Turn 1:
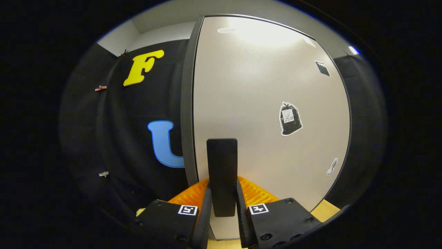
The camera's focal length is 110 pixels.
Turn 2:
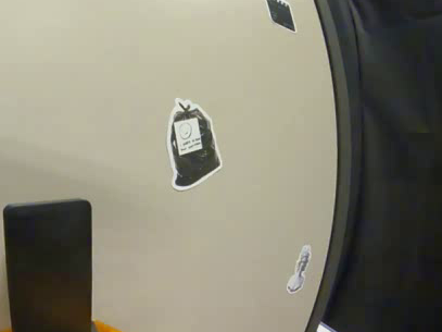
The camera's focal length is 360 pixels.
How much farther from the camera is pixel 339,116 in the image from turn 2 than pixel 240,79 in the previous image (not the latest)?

7.9 inches

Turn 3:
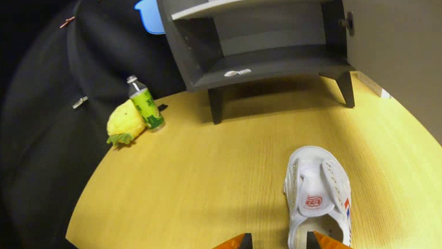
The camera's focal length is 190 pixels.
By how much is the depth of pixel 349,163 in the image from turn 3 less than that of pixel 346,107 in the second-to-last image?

3.6 inches

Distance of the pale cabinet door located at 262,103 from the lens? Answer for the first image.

5.2 inches

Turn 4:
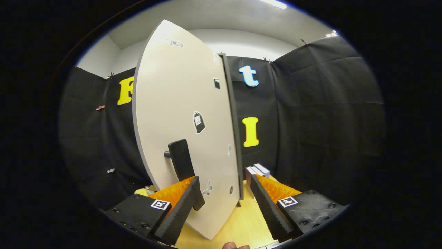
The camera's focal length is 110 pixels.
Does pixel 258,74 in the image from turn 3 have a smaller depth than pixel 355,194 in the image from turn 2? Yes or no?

yes

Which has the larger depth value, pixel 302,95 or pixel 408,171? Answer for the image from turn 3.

pixel 302,95

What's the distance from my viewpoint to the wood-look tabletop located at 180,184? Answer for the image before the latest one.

14.0 inches

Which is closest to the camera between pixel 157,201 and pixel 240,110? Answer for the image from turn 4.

pixel 157,201

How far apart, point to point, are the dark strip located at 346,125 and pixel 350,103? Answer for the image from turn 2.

30.2 inches

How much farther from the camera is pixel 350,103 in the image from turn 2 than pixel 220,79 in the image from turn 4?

27.3 inches

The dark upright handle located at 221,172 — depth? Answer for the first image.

4.1 inches

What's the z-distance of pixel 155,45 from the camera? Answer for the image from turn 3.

28.8 inches

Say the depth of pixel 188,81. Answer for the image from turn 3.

16.5 inches

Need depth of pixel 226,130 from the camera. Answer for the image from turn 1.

5.2 inches

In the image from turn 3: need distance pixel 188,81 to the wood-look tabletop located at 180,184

9.8 inches

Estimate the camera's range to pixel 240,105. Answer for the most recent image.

36.7 inches

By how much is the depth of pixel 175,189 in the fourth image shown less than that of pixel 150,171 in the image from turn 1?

16.4 inches

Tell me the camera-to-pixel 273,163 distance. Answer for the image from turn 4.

41.8 inches

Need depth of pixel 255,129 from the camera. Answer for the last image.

38.8 inches

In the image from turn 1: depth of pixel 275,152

5.7 inches

